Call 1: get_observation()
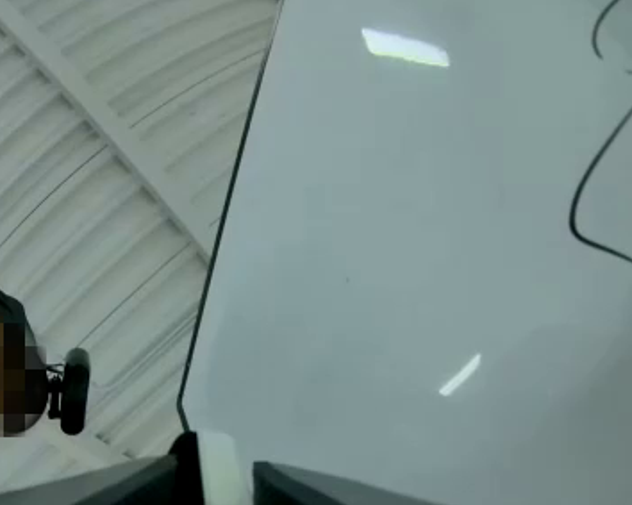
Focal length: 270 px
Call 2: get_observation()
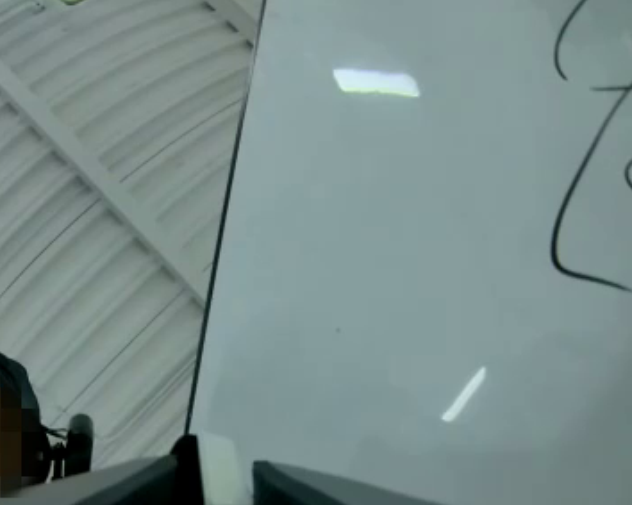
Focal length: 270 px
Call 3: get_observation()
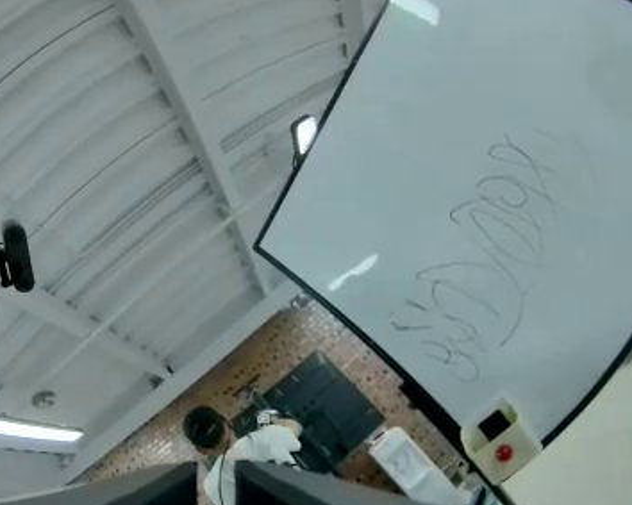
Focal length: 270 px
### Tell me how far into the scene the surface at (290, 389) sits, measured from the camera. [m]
1.74 m

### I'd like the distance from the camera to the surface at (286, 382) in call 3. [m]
1.79 m

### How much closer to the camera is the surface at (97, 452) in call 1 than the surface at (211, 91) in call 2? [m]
0.77 m

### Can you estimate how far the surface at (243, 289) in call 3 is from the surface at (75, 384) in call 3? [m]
2.14 m

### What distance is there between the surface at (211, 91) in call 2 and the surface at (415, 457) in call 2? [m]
2.21 m

